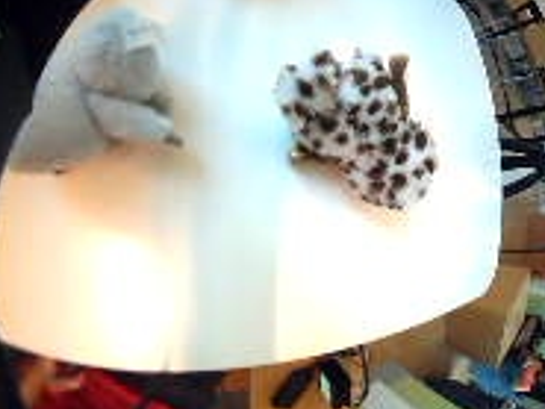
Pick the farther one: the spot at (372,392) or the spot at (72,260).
the spot at (372,392)

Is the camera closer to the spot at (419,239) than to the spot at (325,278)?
nope

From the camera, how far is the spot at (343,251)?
about 21.2 centimetres

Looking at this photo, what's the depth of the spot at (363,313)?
about 21.5 centimetres

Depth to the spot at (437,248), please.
about 25.2 centimetres

